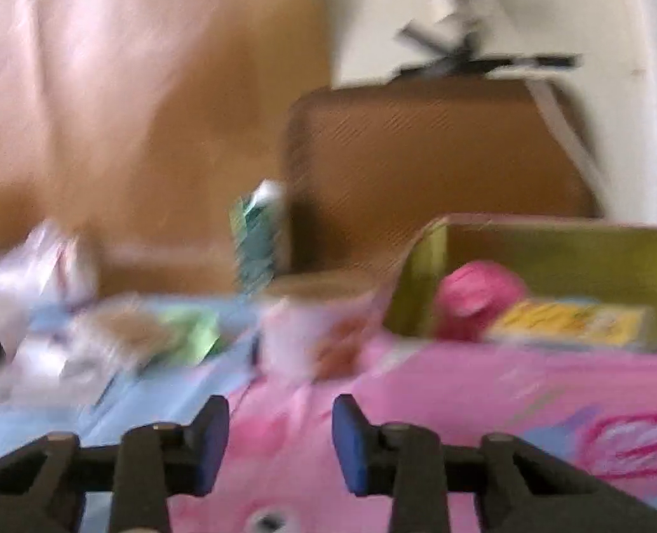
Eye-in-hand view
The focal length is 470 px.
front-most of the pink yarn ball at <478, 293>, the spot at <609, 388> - The spot at <609, 388>
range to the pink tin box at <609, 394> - 150 millimetres
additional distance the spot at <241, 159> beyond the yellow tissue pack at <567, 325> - 298 millimetres
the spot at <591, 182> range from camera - 477 millimetres
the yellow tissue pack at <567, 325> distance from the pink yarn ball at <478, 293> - 59 millimetres
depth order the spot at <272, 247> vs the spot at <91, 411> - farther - The spot at <272, 247>
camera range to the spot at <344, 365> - 286 millimetres
